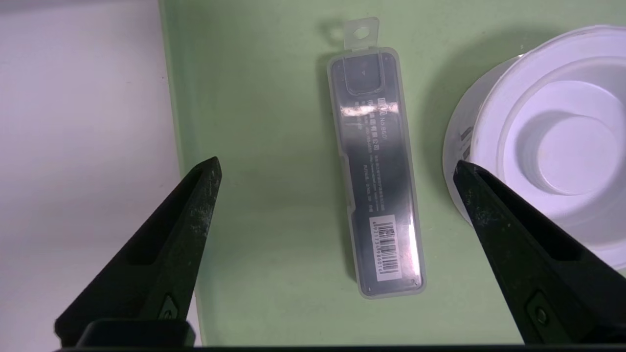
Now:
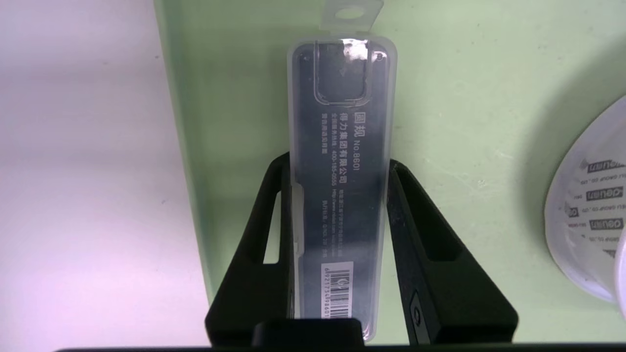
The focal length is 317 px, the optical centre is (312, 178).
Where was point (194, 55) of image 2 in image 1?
[188, 73]
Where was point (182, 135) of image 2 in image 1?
[177, 130]
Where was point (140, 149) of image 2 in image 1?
[146, 143]
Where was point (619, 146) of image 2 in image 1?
[477, 108]
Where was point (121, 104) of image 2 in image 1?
[135, 111]
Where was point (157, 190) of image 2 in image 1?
[156, 175]
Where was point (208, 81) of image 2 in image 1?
[197, 90]
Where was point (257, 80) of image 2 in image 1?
[230, 87]
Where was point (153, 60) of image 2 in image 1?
[160, 79]
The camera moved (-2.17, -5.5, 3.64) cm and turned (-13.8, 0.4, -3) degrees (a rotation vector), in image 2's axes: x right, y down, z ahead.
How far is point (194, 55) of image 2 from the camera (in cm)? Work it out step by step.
In image 1: (188, 73)
Lens distortion: small
With the camera's turn undone = (188, 73) rotated by (13.8, -0.4, 3) degrees = (178, -29)
Disparity in y = -29 - 55 = -84 px
Pixels from centre = -29 - 178 = -207 px
Depth = (focal length * move down - pixels from centre * move ahead) / disparity = (317 * (-5.5) - (-207) * 3.64) / (-84) = (-1743.5 - (-753.48)) / (-84) = -990.02 / (-84) = 11.8 cm
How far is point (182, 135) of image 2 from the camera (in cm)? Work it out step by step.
In image 1: (177, 130)
Lens distortion: small
With the camera's turn undone = (177, 130) rotated by (13.8, -0.4, 3) degrees = (169, 39)
Disparity in y = 39 - 135 = -96 px
Pixels from centre = 39 - 178 = -139 px
Depth = (focal length * move down - pixels from centre * move ahead) / disparity = (317 * (-5.5) - (-139) * 3.64) / (-96) = (-1743.5 - (-505.96)) / (-96) = -1237.54 / (-96) = 12.9 cm
